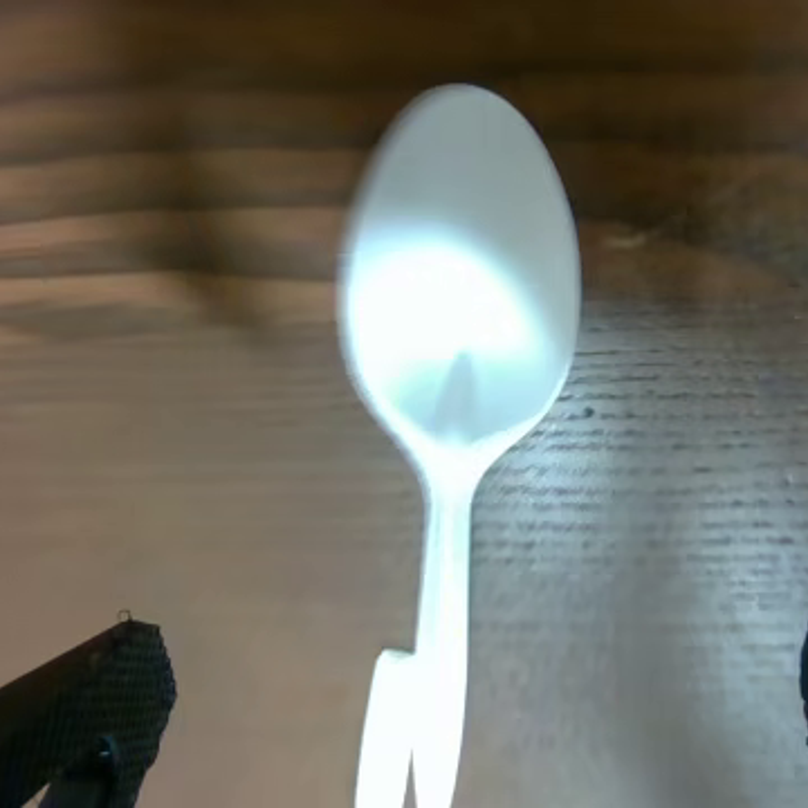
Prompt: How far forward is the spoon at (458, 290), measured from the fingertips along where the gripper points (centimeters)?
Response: 4.2 centimeters in the pointing direction.

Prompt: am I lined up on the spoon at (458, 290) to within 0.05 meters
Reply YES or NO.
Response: YES

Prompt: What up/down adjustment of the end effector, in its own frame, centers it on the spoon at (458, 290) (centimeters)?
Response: The gripper should go 3.7 centimeters up.

